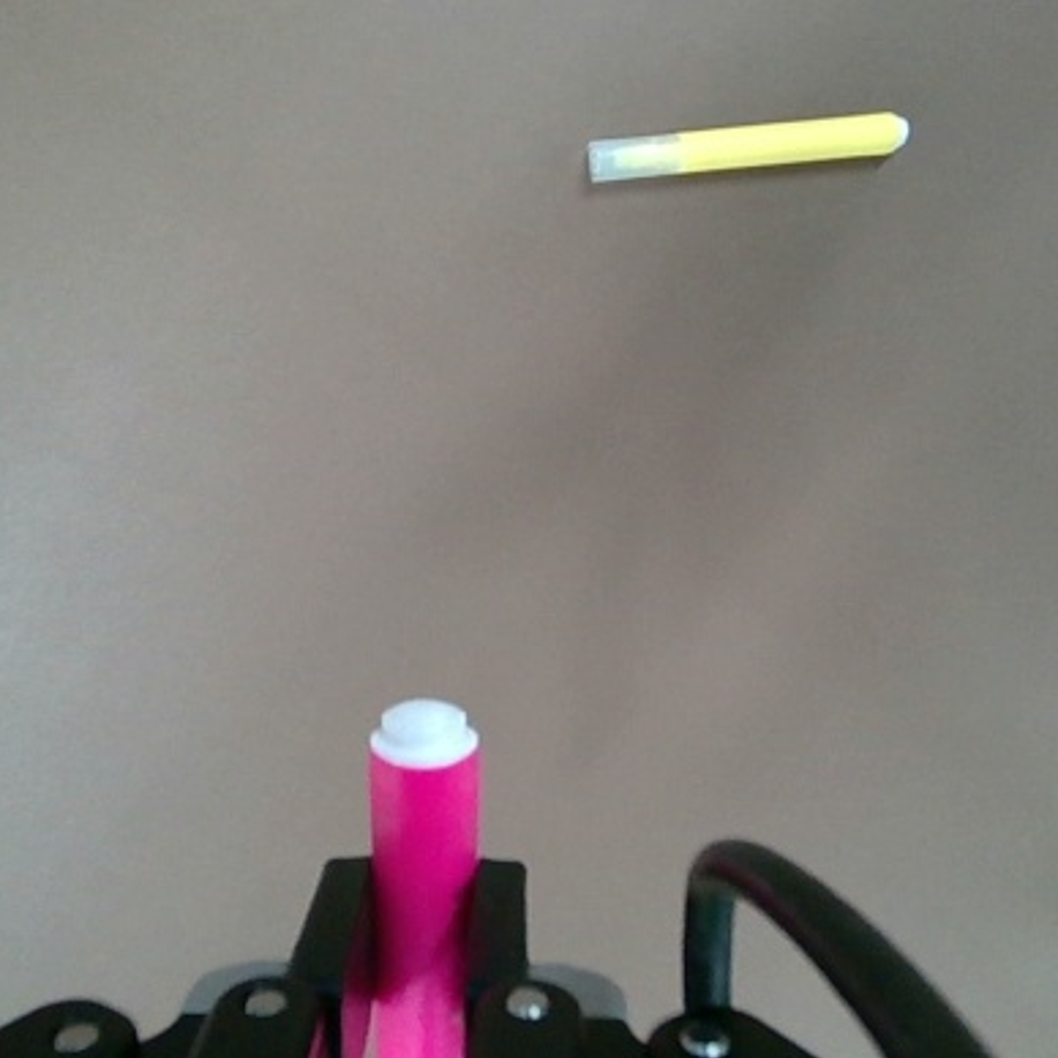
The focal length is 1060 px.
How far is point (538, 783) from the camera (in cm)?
46.7
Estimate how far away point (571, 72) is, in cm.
41.3
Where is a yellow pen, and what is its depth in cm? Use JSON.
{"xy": [857, 134], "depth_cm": 42.5}
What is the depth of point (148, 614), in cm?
42.7
